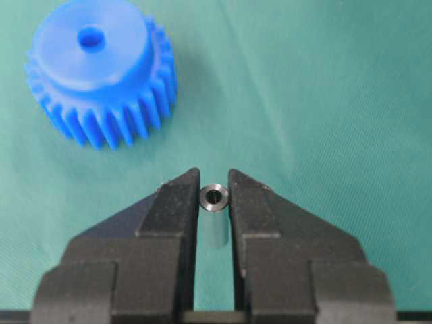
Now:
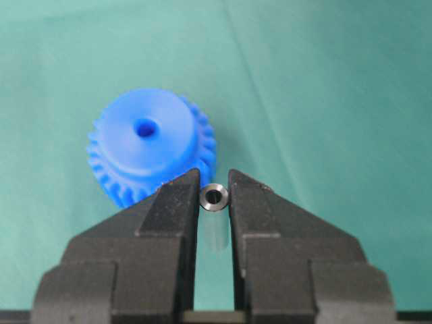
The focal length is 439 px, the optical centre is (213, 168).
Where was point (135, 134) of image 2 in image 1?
[78, 45]
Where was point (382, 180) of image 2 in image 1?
[366, 99]
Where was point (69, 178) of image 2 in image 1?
[10, 109]
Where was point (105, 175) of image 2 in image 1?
[46, 96]
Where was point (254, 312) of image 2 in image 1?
on the gripper
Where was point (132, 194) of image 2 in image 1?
[78, 116]
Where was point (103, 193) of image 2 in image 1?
[50, 124]
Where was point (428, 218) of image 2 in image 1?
[419, 137]
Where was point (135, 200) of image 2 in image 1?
[81, 123]
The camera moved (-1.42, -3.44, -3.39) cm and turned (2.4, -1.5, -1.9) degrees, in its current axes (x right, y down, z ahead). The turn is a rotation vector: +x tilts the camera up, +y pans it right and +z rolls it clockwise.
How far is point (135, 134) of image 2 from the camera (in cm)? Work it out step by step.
In image 1: (78, 45)
Lens distortion: small
Without the rotation = (78, 45) rotated by (-2.4, 1.5, 1.9) degrees = (96, 61)
Shift in y = 61 − 134 = -73 px
Pixels from centre = 61 − 168 = -107 px
Depth = (focal length × move down − pixels from centre × move ahead) / shift = (439 × (-3.44) − (-107) × (-3.39)) / (-73) = (-1510.16 − 362.73) / (-73) = -1872.89 / (-73) = 25.7 cm
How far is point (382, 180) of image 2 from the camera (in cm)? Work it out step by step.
In image 1: (366, 99)
Lens distortion: small
Without the rotation = (366, 99) rotated by (-2.4, 1.5, 1.9) degrees = (380, 122)
Shift in y = 122 − 180 = -58 px
Pixels from centre = 122 − 168 = -46 px
Depth = (focal length × move down − pixels from centre × move ahead) / shift = (439 × (-3.44) − (-46) × (-3.39)) / (-58) = (-1510.16 − 155.94) / (-58) = -1666.1 / (-58) = 28.7 cm
